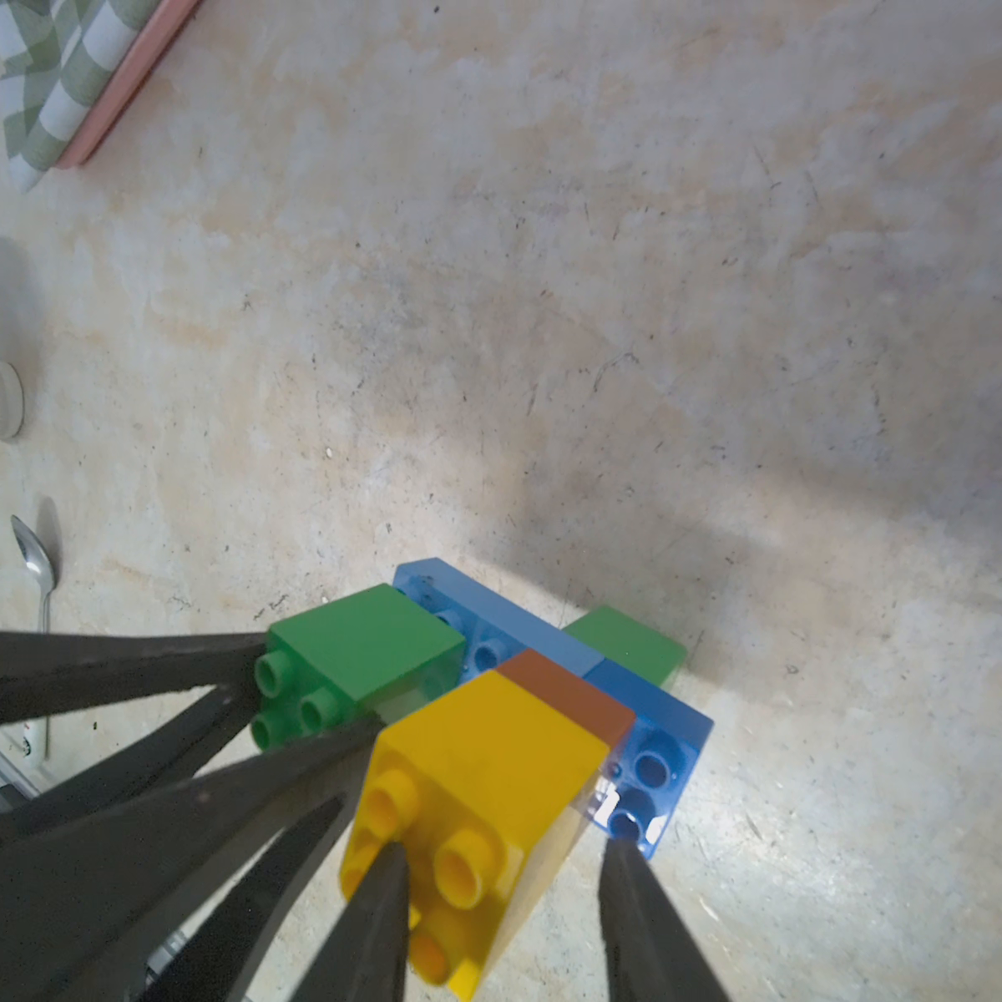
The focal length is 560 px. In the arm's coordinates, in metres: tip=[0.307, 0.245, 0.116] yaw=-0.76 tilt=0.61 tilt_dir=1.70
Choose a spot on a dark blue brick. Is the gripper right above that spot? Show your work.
Dark blue brick: at (660, 721)
Spot straight below the gripper: (518, 852)
Gap right in the picture ≈ 0.013 m
Gap up in the picture ≈ 0.008 m
Picture right, in the arm's axes = (cos(yaw), sin(yaw)) = (cos(-0.76), sin(-0.76)) = (0.725, -0.689)
Picture up, in the arm's axes = (-sin(yaw), cos(yaw)) = (0.689, 0.725)
Move = gap right * picture right + gap up * picture up = 0.013 * (0.725, -0.689) + 0.008 * (0.689, 0.725) = (0.015, -0.003) m
Goal = tip + move = (0.307, 0.245) + (0.015, -0.003) = (0.322, 0.242) m
Length of the move = sqrt(0.015^2 + (-0.003)^2) = 0.015 m
Lined up (within 0.02 m)? 0.015 < 0.02, so yes
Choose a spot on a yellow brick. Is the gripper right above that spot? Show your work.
Yellow brick: at (486, 746)
Spot straight below the gripper: (518, 852)
Gap right in the picture ≈ -0.005 m
Gap up in the picture ≈ 0.017 m
Picture right, in the arm's axes = (cos(yaw), sin(yaw)) = (cos(-0.76), sin(-0.76)) = (0.725, -0.689)
Picture up, in the arm's axes = (-sin(yaw), cos(yaw)) = (0.689, 0.725)
Move = gap right * picture right + gap up * picture up = -0.005 * (0.725, -0.689) + 0.017 * (0.689, 0.725) = (0.008, 0.016) m
Goal = tip + move = (0.307, 0.245) + (0.008, 0.016) = (0.315, 0.261) m
Length of the move = sqrt(0.008^2 + 0.016^2) = 0.018 m
Lined up (within 0.02 m)? 0.018 < 0.02, so yes
